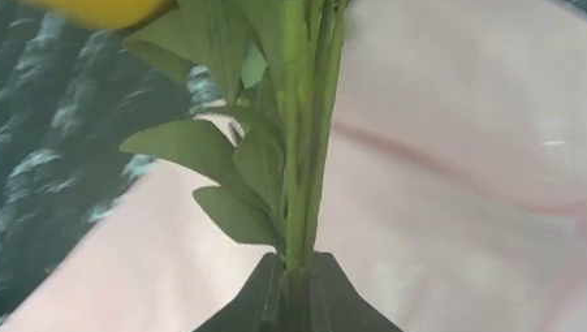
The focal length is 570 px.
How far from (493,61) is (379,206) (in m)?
0.090

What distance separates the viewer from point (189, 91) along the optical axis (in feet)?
1.185

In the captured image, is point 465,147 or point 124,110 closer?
point 465,147

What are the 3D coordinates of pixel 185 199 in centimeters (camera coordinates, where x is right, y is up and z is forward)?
(-6.7, -2.1, 35.4)

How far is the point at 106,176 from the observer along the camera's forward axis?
0.389 meters

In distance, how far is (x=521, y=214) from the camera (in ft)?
0.855

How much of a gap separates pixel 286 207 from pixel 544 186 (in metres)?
0.182

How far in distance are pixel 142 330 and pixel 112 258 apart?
5.3 centimetres

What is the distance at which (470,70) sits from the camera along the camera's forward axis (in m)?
0.279

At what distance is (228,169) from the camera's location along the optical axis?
12.8cm

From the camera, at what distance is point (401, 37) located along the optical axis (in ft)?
0.971

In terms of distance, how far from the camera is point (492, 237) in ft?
0.867

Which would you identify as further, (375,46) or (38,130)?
(38,130)

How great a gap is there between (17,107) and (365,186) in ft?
0.968

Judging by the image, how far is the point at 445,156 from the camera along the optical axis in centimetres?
27.9

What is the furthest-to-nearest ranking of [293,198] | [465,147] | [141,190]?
1. [141,190]
2. [465,147]
3. [293,198]

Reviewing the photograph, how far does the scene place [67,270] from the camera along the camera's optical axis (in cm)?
39.5

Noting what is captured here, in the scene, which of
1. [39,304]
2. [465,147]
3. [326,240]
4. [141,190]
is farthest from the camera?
[39,304]

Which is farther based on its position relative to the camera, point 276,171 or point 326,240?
point 326,240

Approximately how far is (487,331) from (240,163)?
18.6cm

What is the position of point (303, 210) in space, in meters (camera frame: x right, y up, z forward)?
(0.002, -0.009, 0.118)

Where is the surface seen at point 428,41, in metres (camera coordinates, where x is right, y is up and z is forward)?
(0.069, 0.064, 0.290)

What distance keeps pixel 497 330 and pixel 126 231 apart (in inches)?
9.39
